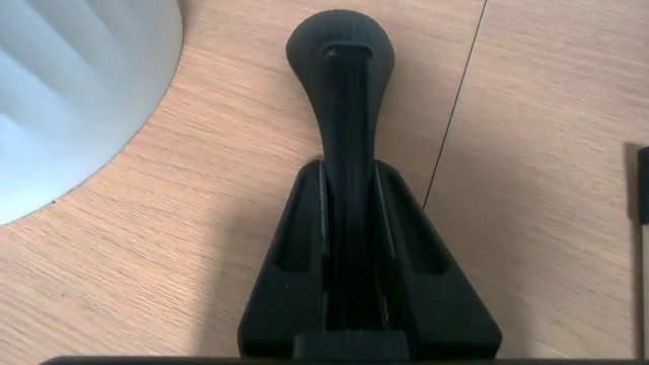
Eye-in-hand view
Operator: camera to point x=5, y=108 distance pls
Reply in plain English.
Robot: Somewhere near 10.1 centimetres.
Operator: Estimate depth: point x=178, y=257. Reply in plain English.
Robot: Close to 13.1 centimetres.
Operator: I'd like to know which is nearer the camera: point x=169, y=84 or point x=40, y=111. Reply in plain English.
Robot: Going with point x=40, y=111.
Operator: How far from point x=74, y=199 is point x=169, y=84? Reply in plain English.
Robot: About 6.5 centimetres apart.
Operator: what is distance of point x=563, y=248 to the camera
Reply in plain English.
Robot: I'd estimate 12.8 centimetres.
